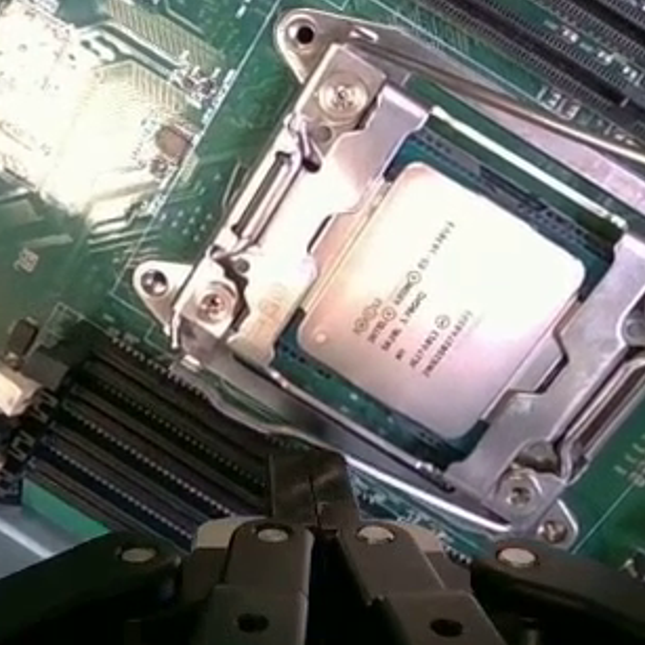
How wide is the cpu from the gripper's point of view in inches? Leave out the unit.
1.5
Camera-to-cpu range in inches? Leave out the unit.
5.9
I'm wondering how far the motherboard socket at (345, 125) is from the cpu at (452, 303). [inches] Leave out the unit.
1.5
